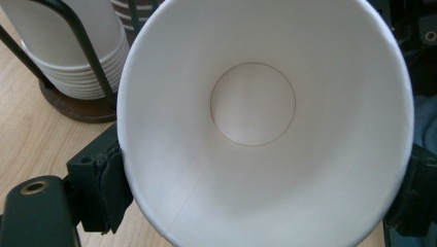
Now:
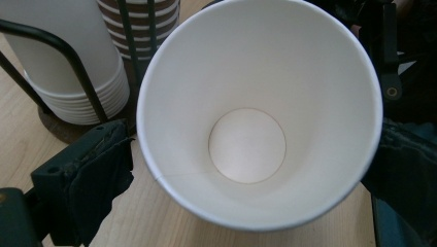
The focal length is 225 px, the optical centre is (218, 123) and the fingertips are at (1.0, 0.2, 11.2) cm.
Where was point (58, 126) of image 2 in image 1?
[61, 101]
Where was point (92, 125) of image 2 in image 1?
[97, 99]
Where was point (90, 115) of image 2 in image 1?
[94, 89]
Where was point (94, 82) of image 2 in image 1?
[98, 53]
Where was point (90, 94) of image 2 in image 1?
[94, 66]
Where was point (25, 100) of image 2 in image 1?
[25, 74]
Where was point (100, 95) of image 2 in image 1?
[105, 66]
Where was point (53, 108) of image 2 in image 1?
[55, 82]
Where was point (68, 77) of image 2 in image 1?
[70, 46]
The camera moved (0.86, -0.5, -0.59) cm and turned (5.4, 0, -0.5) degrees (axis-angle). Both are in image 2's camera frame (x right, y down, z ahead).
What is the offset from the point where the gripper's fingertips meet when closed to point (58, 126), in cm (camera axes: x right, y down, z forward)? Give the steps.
In image 1: (61, 101)
Lens distortion: small
Without the rotation = (61, 101) rotated by (-5.4, 0, 0.5) degrees = (62, 121)
Parallax in y = 121 - 126 = -5 px, too small to triangulate
Depth ≈ 21.0 cm
Right of the camera ≈ -15.2 cm
Down from the camera ≈ 0.2 cm
Offset = (right, down, depth) - fingertips = (-15.2, 0.2, 21.0) - (1.0, 0.2, 11.2) = (-16.2, 0.0, 9.8) cm
Between the fingers? no
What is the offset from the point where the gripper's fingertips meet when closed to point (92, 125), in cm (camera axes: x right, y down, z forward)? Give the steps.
In image 1: (97, 99)
Lens distortion: small
Without the rotation = (97, 99) rotated by (-5.4, 0, 0.5) degrees = (98, 119)
Parallax in x = 98 - 92 = 6 px, too small to triangulate
Depth ≈ 21.6 cm
Right of the camera = (x - centre x) × depth / focal length = (92 - 218) × 21.6 / 225 = -12.1 cm
Down from the camera = (y - centre y) × depth / focal length = (125 - 123) × 21.6 / 225 = 0.2 cm
Offset = (right, down, depth) - fingertips = (-12.1, 0.2, 21.6) - (1.0, 0.2, 11.2) = (-13.1, 0.0, 10.4) cm
Between the fingers? no
